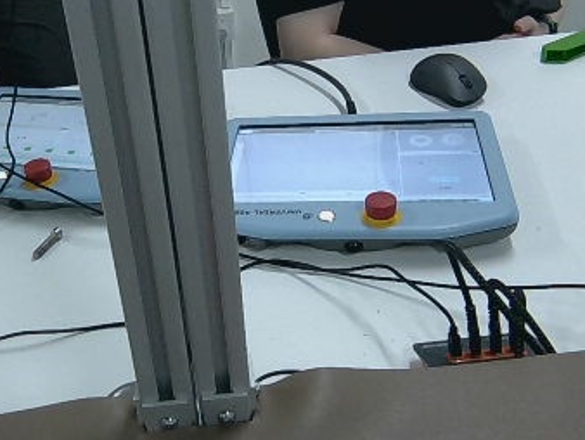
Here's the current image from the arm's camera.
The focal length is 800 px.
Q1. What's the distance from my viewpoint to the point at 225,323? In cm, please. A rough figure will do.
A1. 42 cm

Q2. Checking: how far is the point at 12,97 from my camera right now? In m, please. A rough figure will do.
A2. 1.01 m

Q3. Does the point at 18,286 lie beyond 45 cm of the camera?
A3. Yes

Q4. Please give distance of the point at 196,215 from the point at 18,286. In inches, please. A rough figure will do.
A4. 17 in

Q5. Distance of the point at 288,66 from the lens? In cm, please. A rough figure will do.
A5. 112 cm

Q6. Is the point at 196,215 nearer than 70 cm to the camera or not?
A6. Yes

